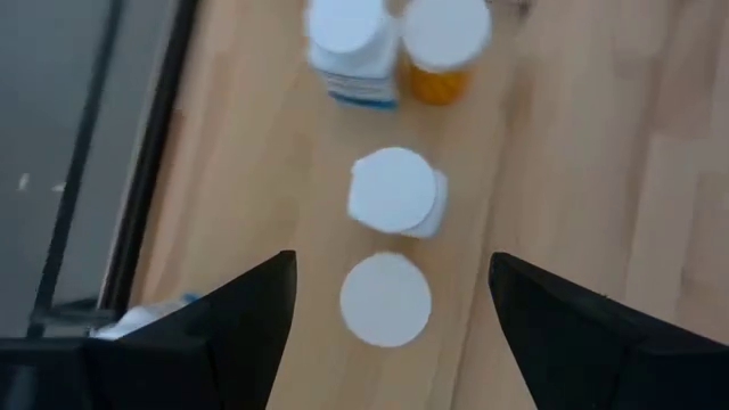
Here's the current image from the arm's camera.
How far must I push the gripper forward so the fingertips line up with the white bottle at (353, 32) in mm? Roughly is fine. Just the number.
Answer:
97
How far must I push the gripper forward so the fingertips line up with the white cap at (447, 26) in mm? Roughly is fine. Just the number.
Answer:
109
Operator check: the white bottle at (353, 32) left or right of TCP?
Answer:
left
left/right + up/down from the gripper axis to the white cap at (447, 26)
Use mm. Roughly is fine. Just the number. Positive means left and down.
Answer:
[-30, -78]
The white bottle at (353, 32): how far above or below the gripper axis, as the wrist camera sees it in mm? Roughly is fine. Just the number. Count down as positive.
Answer:
-74
